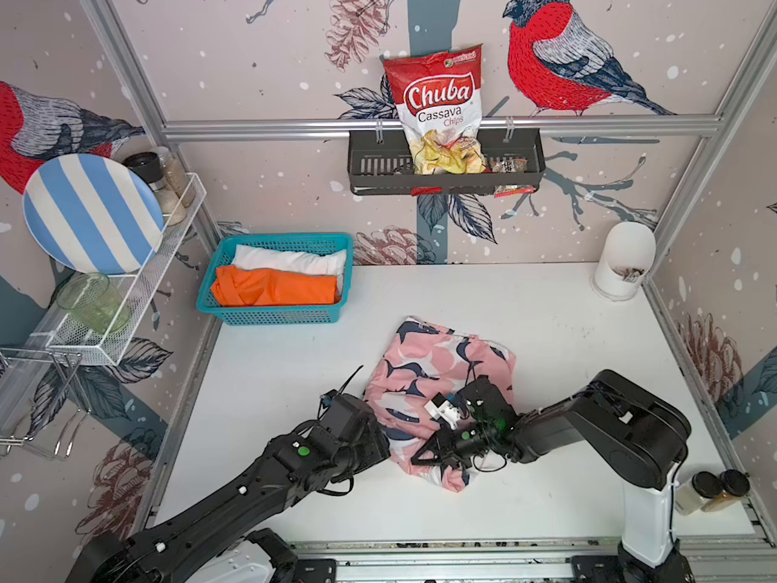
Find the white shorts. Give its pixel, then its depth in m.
(333, 265), 1.139 m
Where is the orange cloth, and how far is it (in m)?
(231, 285), 1.081 m
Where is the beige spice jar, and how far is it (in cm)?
(175, 174), 86.5 cm
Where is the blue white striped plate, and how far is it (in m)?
(95, 215), 0.743 m
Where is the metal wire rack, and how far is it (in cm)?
(43, 405), 68.3 cm
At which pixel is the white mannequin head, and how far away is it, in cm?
(630, 246), 112.1 cm
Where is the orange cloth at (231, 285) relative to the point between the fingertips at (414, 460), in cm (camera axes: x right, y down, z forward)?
-45.0, -35.7, 20.5
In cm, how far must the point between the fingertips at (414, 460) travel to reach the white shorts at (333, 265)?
53.1
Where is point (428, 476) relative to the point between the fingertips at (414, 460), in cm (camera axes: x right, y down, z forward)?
2.7, 1.7, -3.8
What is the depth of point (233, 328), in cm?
109.4
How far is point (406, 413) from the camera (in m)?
0.941
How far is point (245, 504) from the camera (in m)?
0.509
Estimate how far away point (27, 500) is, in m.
0.653
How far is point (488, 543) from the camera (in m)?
0.813
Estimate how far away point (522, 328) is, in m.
1.100
